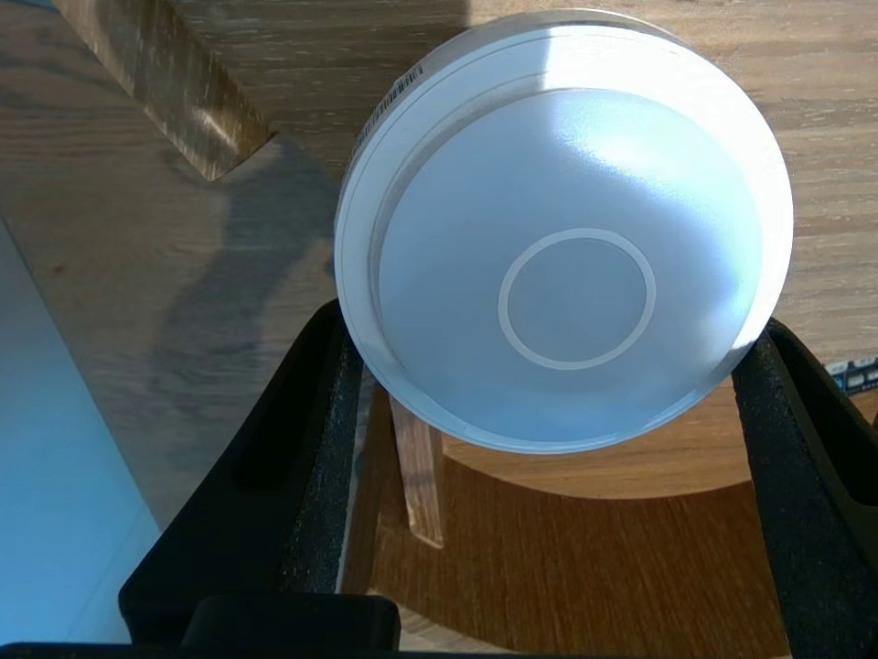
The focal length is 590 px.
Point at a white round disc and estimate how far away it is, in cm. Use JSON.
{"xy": [563, 229], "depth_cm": 9.3}
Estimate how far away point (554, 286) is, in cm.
9.7
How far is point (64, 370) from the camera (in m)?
0.766
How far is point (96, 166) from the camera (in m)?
0.647
